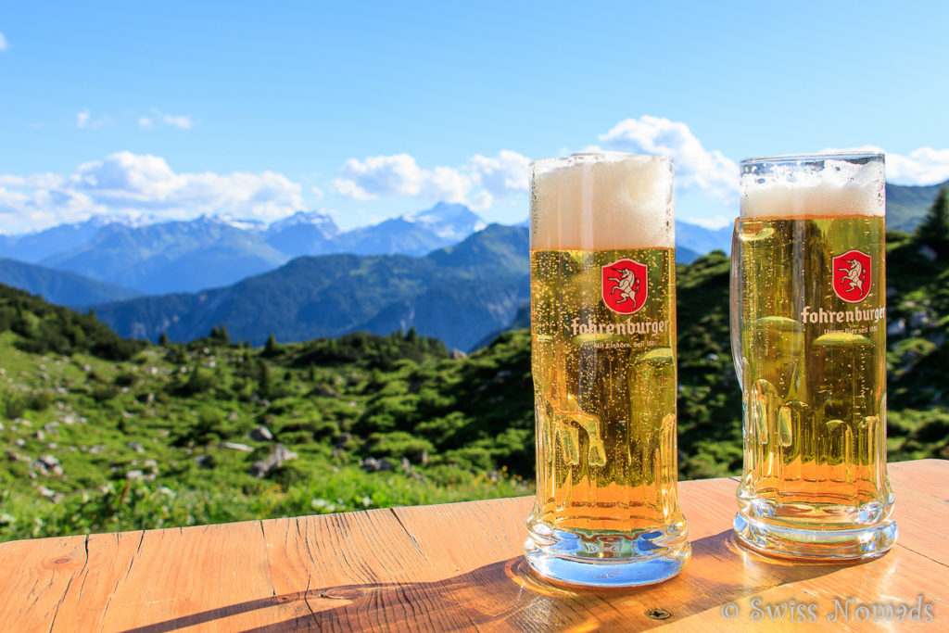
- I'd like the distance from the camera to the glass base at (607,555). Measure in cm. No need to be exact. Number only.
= 53
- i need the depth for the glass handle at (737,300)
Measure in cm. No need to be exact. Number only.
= 58
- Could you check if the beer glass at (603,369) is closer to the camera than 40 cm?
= No
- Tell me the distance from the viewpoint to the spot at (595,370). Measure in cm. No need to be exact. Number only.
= 52
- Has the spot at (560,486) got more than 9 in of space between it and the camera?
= Yes
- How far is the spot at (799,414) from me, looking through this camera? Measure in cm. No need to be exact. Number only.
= 56
